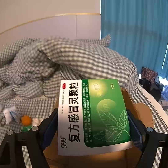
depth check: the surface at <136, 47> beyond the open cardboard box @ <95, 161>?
yes
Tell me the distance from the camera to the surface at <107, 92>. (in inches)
4.2
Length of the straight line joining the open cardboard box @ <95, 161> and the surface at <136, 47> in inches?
68.4
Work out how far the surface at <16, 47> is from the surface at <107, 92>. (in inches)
27.2
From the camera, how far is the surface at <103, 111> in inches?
3.8
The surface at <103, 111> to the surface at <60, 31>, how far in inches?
52.7
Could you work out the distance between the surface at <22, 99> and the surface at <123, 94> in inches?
24.4
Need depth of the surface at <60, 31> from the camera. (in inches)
45.0
